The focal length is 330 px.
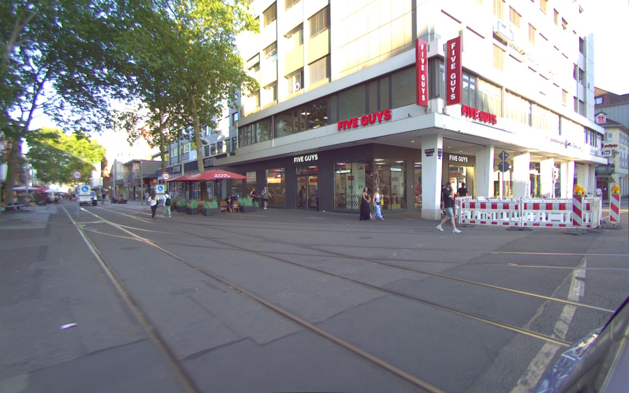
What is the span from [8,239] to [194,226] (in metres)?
6.11

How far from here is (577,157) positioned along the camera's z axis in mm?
30663

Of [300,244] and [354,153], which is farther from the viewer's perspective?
[354,153]

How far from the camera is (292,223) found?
49.5ft

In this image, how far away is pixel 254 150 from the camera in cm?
2640

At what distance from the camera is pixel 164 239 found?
10637mm

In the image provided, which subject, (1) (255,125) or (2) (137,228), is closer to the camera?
(2) (137,228)

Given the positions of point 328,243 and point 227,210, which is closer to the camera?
point 328,243

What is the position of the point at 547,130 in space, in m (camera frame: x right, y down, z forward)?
(17.13, -4.32, 23.47)

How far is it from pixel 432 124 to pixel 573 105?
26.1 m

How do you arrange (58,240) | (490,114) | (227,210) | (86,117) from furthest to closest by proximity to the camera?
1. (86,117)
2. (227,210)
3. (490,114)
4. (58,240)

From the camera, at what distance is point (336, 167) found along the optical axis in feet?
85.4

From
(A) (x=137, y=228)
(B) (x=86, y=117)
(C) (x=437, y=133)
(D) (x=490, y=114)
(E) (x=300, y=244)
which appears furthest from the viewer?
(B) (x=86, y=117)

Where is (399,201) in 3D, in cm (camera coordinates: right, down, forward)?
(679, 62, 2479)

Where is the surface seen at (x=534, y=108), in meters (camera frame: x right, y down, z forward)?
(15.45, -5.60, 22.42)

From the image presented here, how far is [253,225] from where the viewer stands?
14.4 m

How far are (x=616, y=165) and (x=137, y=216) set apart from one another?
60088 millimetres

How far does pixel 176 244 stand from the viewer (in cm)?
959

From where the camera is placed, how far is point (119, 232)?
1287 cm

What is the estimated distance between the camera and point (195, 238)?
10611mm

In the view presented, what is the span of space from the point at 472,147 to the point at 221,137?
37.2m

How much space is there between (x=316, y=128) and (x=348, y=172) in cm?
355

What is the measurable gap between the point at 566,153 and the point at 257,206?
2657cm
